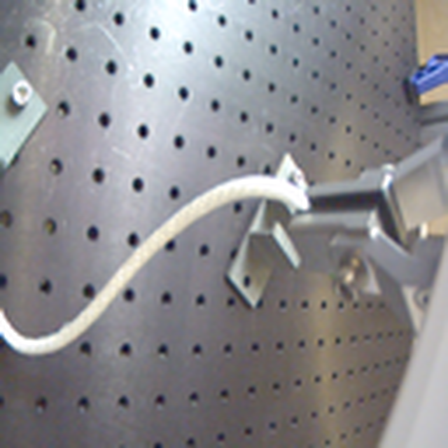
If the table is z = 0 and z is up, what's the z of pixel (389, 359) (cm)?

0.0 centimeters

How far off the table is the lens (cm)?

20.3 centimeters

